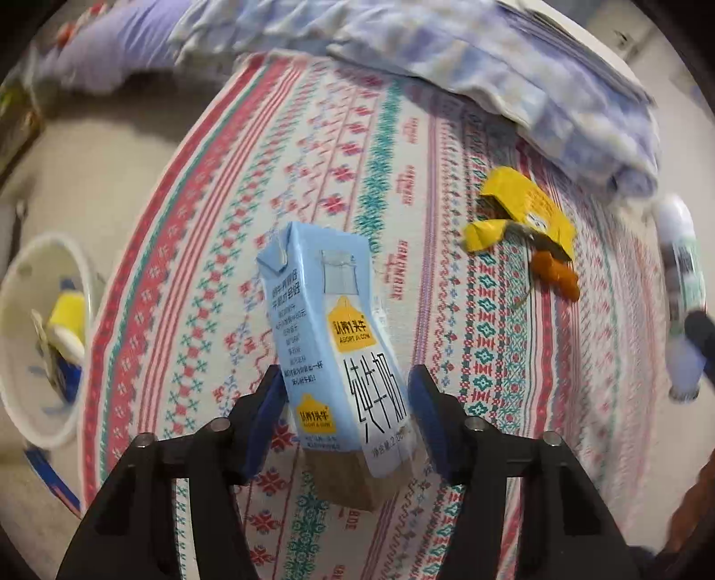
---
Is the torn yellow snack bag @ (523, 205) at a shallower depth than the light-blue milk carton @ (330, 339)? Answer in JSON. {"result": false}
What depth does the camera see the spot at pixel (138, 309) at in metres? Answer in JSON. {"result_m": 0.124}
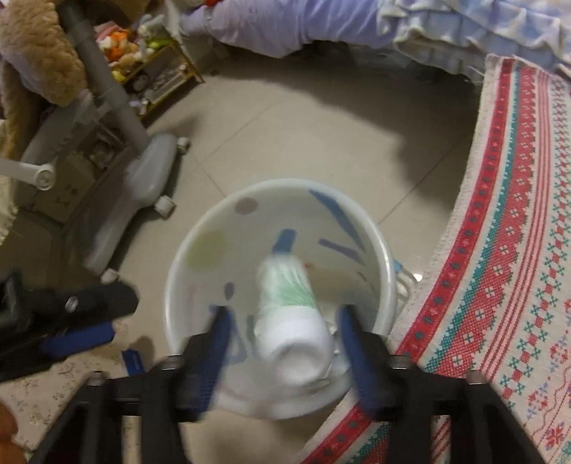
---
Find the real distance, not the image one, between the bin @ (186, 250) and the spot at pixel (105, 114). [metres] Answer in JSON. {"result_m": 0.712}
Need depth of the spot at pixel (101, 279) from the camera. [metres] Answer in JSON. {"result_m": 0.662}
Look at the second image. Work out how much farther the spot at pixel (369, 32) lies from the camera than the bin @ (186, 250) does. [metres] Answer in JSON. {"result_m": 0.163}
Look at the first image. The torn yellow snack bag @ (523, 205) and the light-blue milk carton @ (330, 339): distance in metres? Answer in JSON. {"result_m": 0.188}
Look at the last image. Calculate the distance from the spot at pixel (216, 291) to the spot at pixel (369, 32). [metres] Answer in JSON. {"result_m": 0.556}
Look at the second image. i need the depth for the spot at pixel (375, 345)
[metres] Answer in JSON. {"result_m": 0.084}
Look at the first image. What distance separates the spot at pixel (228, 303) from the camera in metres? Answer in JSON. {"result_m": 0.137}
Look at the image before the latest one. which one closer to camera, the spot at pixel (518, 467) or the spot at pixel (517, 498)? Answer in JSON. {"result": "spot at pixel (518, 467)"}
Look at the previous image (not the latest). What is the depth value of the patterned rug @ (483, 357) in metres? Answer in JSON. {"result_m": 0.156}
